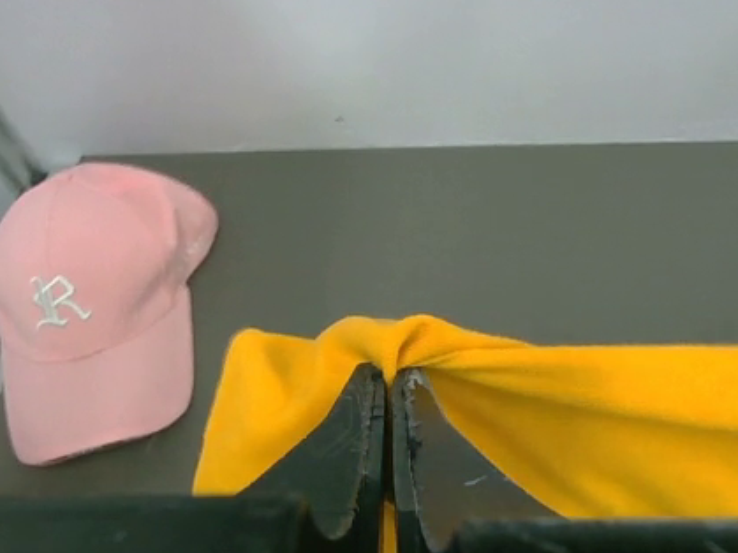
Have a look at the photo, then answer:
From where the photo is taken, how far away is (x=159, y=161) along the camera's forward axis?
2.335 feet

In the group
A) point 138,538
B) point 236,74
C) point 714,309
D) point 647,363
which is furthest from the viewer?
point 236,74

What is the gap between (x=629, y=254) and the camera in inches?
23.75

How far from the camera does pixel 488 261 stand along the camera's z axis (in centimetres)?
61.1

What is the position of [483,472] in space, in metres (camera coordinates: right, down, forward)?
(0.014, 0.025, 0.086)

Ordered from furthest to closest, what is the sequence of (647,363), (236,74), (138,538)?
(236,74) → (647,363) → (138,538)

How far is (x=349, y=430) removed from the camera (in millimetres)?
102

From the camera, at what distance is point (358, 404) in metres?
0.115

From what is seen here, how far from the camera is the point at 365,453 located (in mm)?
93

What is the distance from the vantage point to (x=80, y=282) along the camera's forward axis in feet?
1.723

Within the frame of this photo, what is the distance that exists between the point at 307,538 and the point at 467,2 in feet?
1.893

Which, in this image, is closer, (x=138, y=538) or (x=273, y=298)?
(x=138, y=538)

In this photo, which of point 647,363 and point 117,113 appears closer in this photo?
point 647,363

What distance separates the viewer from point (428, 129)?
67.9cm

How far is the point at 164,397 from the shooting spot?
539 mm

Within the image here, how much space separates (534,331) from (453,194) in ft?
0.529

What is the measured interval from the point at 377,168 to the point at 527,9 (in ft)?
0.666

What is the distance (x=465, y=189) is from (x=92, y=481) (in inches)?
16.15

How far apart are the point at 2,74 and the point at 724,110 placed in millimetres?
676

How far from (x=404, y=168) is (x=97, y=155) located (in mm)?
324

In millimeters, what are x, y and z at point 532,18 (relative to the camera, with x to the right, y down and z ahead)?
(136, -214, 570)

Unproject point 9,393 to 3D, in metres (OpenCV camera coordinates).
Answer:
(-0.292, 0.095, 0.561)

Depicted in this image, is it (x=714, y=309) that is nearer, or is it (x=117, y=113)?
(x=714, y=309)
